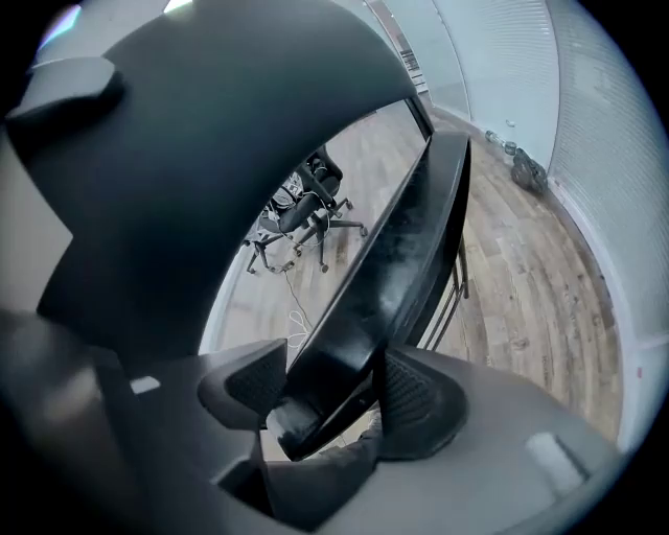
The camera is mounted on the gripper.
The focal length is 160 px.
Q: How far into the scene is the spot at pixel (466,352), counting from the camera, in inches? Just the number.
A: 21.0
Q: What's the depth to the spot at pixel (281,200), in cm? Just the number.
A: 89.8
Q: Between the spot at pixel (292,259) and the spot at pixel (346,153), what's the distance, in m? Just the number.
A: 1.876
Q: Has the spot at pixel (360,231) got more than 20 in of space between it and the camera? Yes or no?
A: yes
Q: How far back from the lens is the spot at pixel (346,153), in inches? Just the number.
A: 83.9
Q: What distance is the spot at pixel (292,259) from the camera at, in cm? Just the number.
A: 152.6
